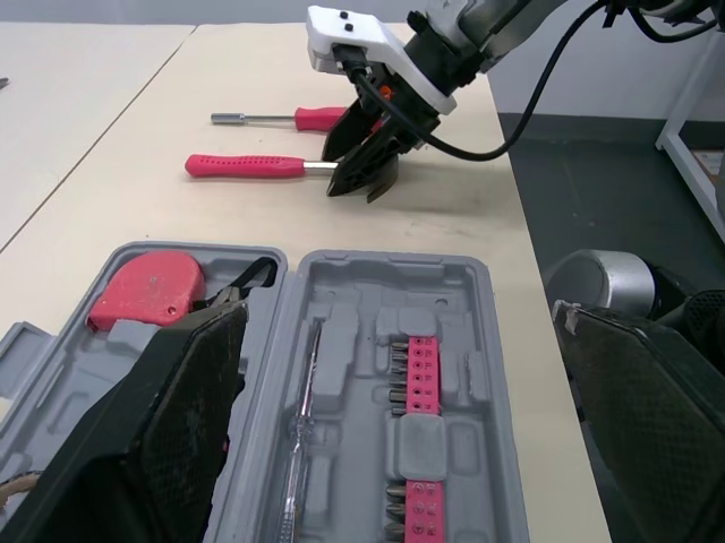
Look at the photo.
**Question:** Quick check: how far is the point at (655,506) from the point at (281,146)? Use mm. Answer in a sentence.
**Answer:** The segment joining the point at (655,506) and the point at (281,146) has a length of 385 millimetres.

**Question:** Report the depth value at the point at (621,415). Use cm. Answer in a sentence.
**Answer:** Looking through the camera, the point at (621,415) is about 7.7 centimetres away.

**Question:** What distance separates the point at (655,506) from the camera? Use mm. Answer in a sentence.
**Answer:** The point at (655,506) appears at a camera distance of 68 millimetres.

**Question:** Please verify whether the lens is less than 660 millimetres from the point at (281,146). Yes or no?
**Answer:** Yes

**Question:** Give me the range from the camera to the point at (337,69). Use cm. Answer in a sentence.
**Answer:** Looking through the camera, the point at (337,69) is about 28.6 centimetres away.

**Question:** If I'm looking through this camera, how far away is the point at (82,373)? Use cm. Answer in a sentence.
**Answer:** Along the camera's viewing axis, the point at (82,373) is 24.0 centimetres out.

